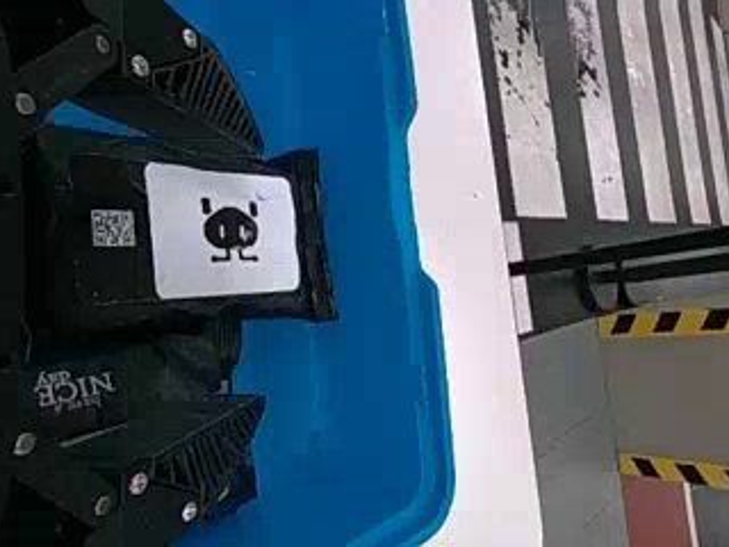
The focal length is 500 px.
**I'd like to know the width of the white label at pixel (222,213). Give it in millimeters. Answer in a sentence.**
For the white label at pixel (222,213), the width is 65 mm.

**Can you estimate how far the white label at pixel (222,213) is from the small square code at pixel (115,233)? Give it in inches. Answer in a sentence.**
The estimated distance from the white label at pixel (222,213) to the small square code at pixel (115,233) is 1.7 in.

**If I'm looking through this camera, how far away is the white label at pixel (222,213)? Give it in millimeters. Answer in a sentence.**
From where the picture was taken, the white label at pixel (222,213) is about 213 mm away.

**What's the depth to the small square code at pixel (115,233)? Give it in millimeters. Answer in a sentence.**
In this image, the depth of the small square code at pixel (115,233) is roughly 180 mm.

